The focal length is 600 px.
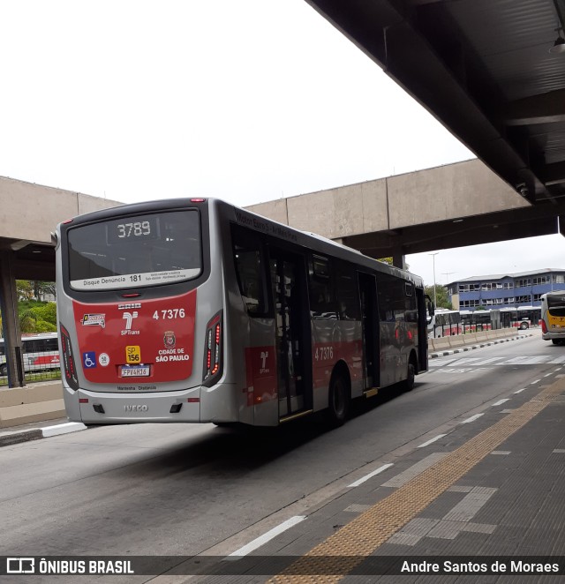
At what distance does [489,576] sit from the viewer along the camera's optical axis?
393 centimetres

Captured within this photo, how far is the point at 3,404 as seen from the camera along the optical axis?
1250cm

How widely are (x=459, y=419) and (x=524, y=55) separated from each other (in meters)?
7.27

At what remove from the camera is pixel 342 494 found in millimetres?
6074

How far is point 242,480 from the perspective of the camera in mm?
6906

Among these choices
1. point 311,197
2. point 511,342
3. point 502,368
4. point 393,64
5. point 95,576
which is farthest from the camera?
point 511,342

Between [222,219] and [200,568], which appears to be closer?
[200,568]

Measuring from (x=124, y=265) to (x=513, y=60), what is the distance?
9275 millimetres

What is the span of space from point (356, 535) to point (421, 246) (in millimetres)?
29290

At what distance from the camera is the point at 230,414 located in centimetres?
685

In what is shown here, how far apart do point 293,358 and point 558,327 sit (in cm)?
3047

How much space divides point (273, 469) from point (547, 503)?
10.5 feet

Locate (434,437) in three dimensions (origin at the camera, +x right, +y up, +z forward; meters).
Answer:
(2.25, -2.14, 8.92)

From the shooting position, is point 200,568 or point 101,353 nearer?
point 200,568

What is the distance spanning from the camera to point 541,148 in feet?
62.6

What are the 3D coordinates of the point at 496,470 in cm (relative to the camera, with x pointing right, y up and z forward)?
(233, -195, 657)

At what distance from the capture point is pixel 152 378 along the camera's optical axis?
23.4 ft

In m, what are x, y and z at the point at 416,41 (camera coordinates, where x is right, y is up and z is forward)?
(2.21, 4.14, 9.96)

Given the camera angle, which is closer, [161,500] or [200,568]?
[200,568]

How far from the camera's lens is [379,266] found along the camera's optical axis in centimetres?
1307

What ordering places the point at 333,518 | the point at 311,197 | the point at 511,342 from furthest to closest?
1. the point at 511,342
2. the point at 311,197
3. the point at 333,518

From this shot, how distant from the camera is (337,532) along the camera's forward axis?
4.88m

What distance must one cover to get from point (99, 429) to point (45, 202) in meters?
11.3
